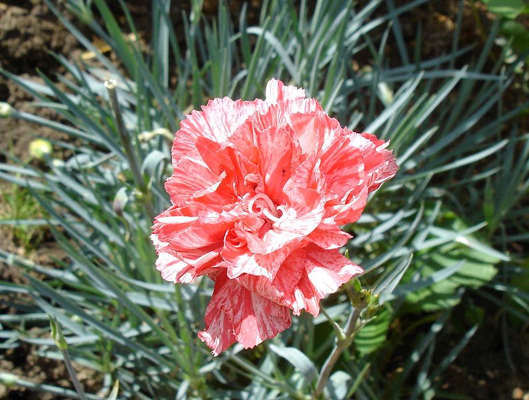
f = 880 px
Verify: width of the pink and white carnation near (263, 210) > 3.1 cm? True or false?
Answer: True
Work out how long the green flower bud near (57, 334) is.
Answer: Somewhere around 1.0 cm.
